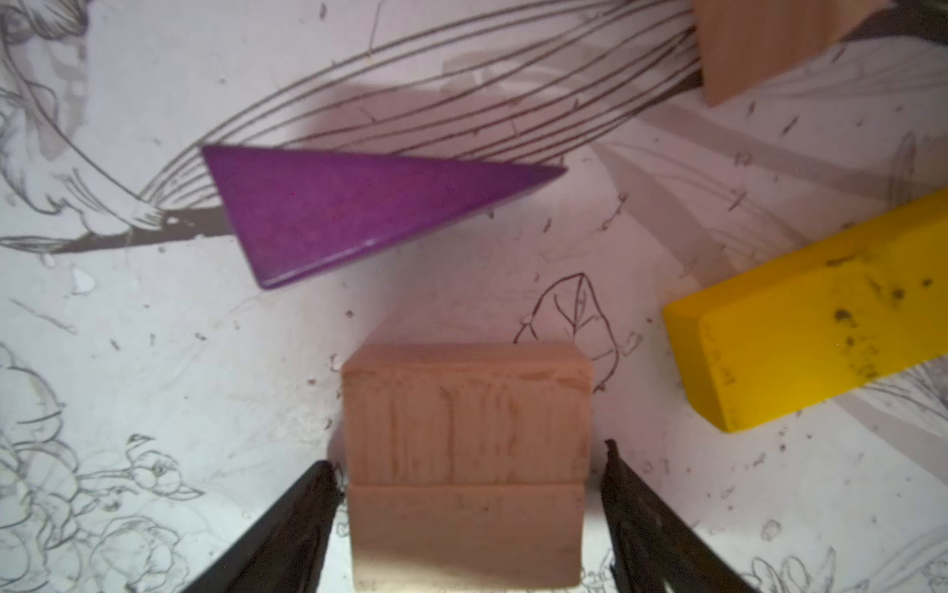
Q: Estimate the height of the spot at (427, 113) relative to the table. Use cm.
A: 0.0 cm
